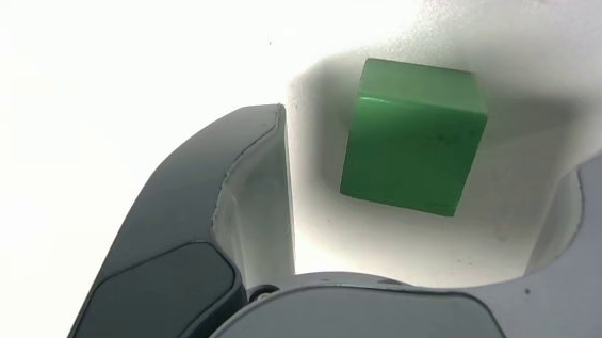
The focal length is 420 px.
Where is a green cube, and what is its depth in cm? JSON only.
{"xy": [419, 121], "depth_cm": 13.0}
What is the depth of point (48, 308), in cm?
32.1
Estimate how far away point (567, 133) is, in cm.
15.6
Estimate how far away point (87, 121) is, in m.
0.218
